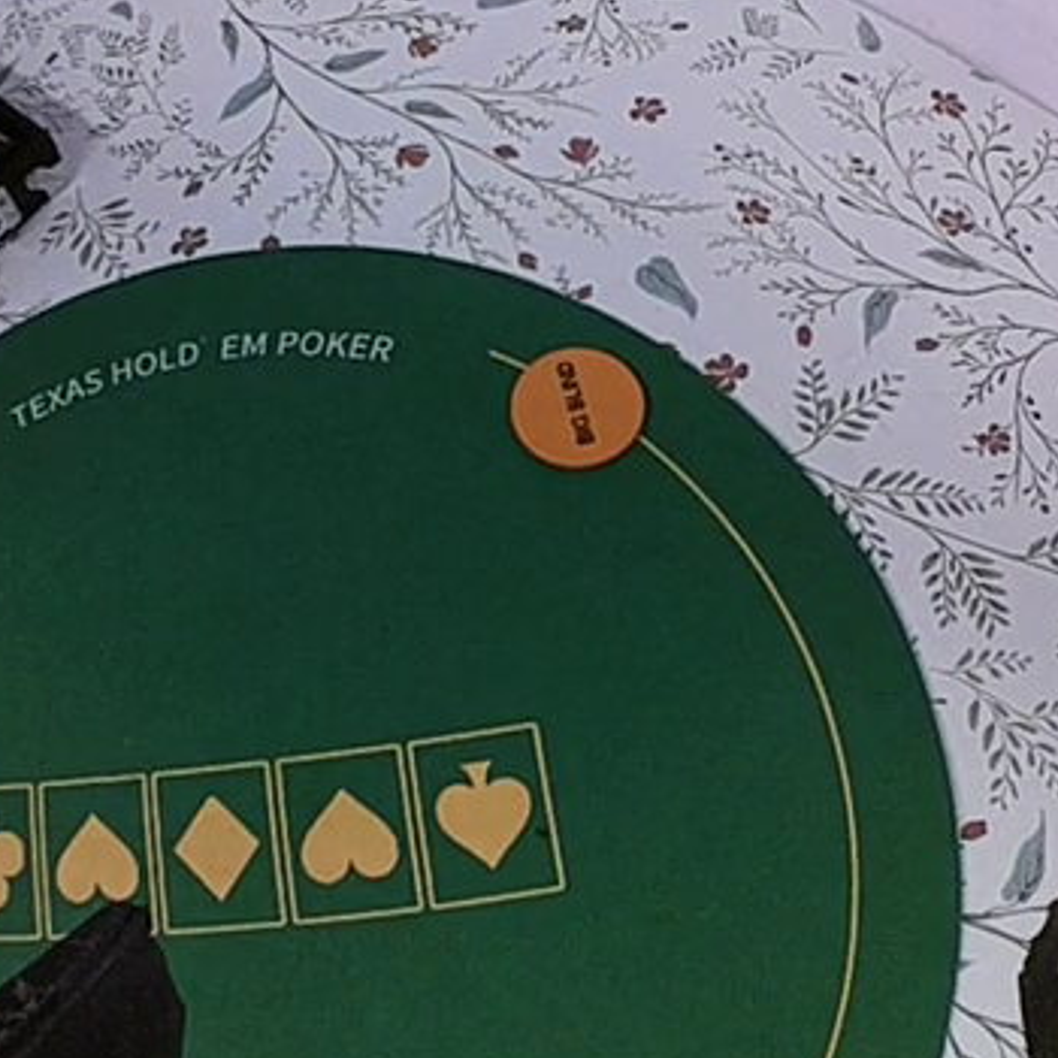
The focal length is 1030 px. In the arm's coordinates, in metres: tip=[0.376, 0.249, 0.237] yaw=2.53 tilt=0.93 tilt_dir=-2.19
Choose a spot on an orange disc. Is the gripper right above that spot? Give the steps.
Orange disc: at (578, 403)
Where the gripper would land: (598, 956)
Offset right in the image ≈ -0.002 m
Offset up in the image ≈ 0.193 m
Image right, in the arm's axes = (cos(yaw), sin(yaw)) = (cos(2.53), sin(2.53)) = (-0.819, 0.574)
Image up, in the arm's axes = (-sin(yaw), cos(yaw)) = (-0.574, -0.819)
Move = offset right * image right + offset up * image up = -0.002 * (-0.819, 0.574) + 0.193 * (-0.574, -0.819) = (-0.109, -0.159) m
New position = tip + move = (0.376, 0.249) + (-0.109, -0.159) = (0.267, 0.090) m
Distance to move = sqrt((-0.109)^2 + (-0.159)^2) = 0.193 m
Lined up (within 0.02 m)? 0.193 >= 0.02, so no
